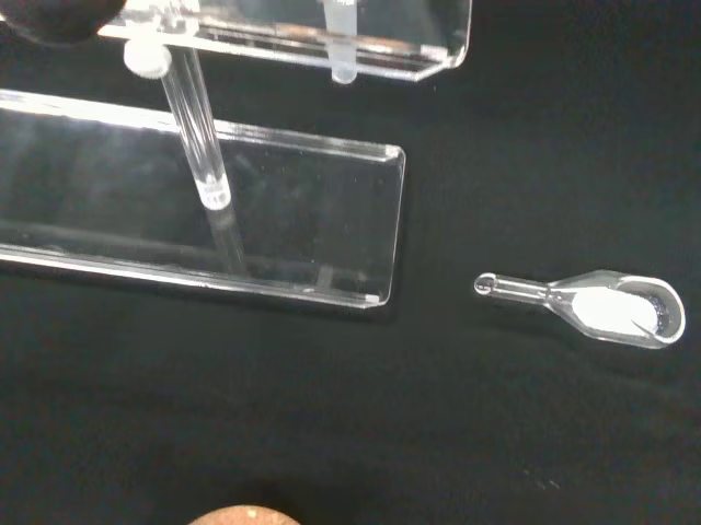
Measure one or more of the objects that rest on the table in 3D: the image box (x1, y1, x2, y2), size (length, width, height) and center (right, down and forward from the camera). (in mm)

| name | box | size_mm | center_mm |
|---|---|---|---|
| glass weighing funnel | [474, 270, 686, 349] | [103, 32, 19] | [118, 21, 345] |

